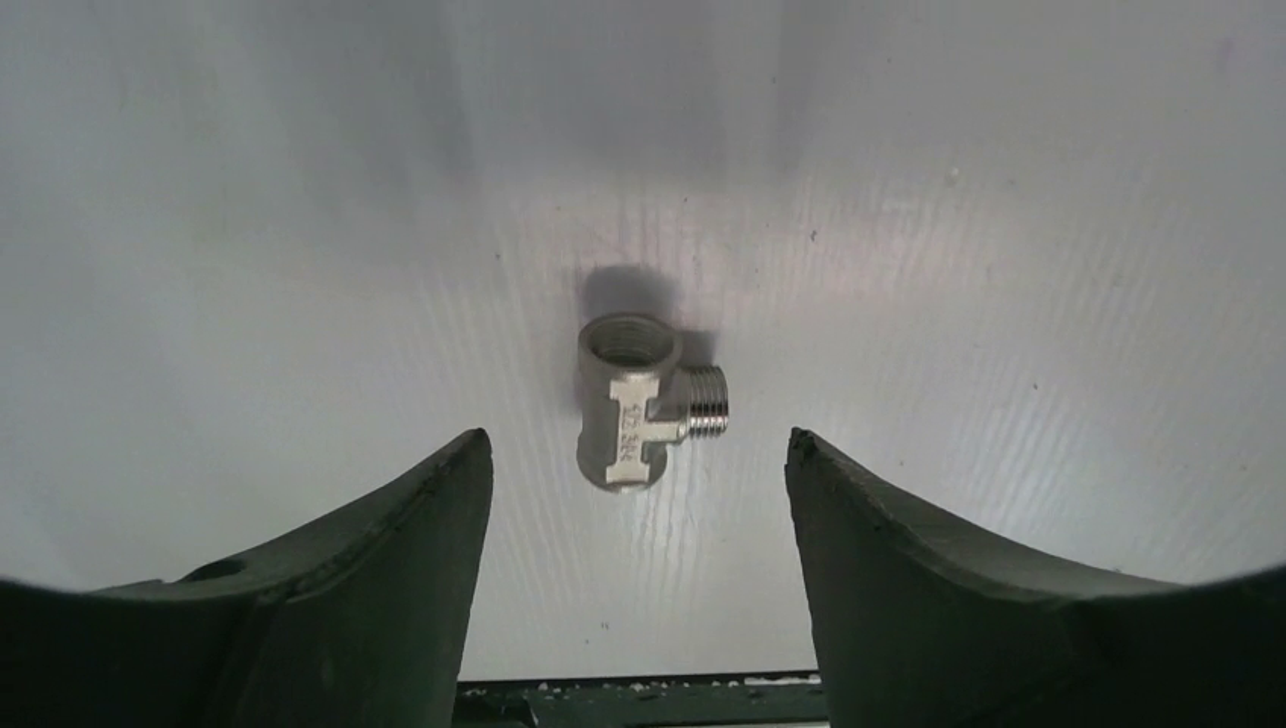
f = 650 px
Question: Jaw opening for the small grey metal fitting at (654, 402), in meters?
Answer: 0.039

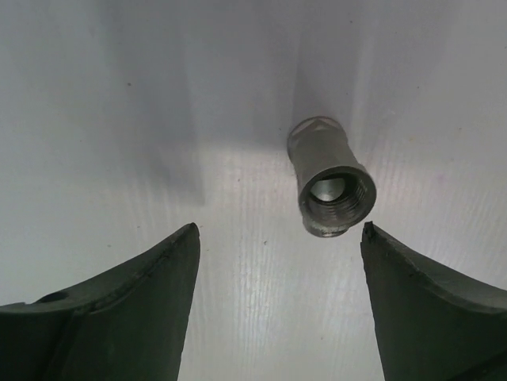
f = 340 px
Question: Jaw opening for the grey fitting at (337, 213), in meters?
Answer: 0.022

